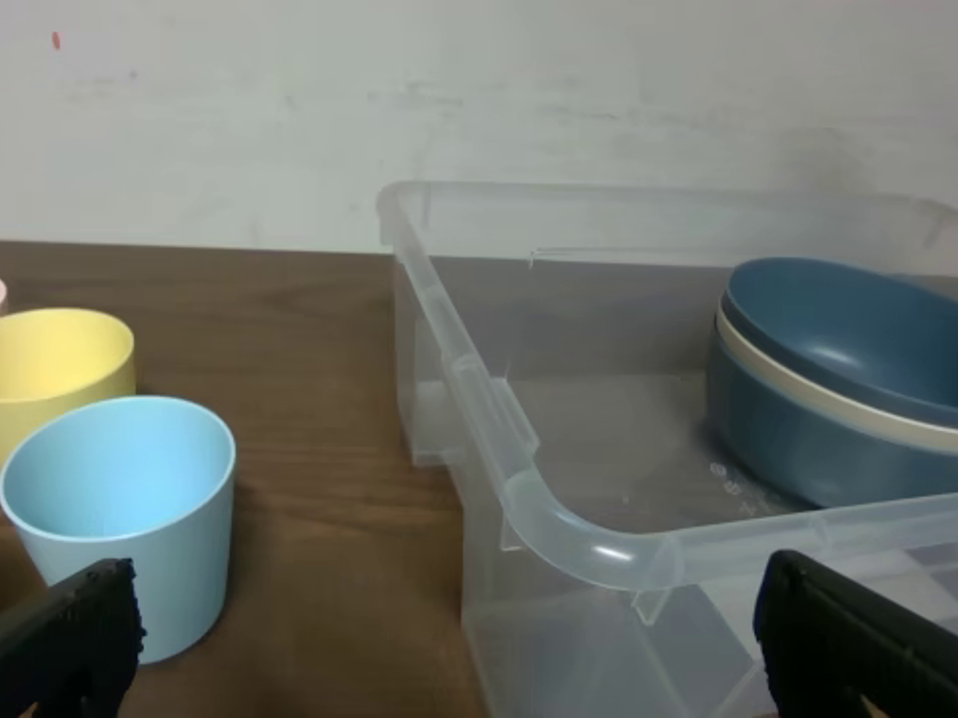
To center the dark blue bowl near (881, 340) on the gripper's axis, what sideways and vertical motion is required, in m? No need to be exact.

The sideways and vertical offset from the gripper's axis to the dark blue bowl near (881, 340) is 0.29 meters to the right and 0.10 meters down.

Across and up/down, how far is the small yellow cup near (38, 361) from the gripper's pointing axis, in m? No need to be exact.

Go 0.19 meters to the left and 0.07 meters down.

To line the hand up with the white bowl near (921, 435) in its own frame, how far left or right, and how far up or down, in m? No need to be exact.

The sideways and vertical offset from the gripper's axis to the white bowl near (921, 435) is 0.23 meters to the right and 0.09 meters down.

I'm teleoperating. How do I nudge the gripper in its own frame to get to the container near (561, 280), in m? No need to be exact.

Using the gripper's own axes, the move from the fingertips to the container near (561, 280) is 0.08 meters to the right, 0.06 meters down and 0.33 meters forward.

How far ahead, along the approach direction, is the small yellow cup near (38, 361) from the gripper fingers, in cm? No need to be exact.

21 centimeters.

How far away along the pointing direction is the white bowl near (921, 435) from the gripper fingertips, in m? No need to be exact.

Looks like 0.19 meters.

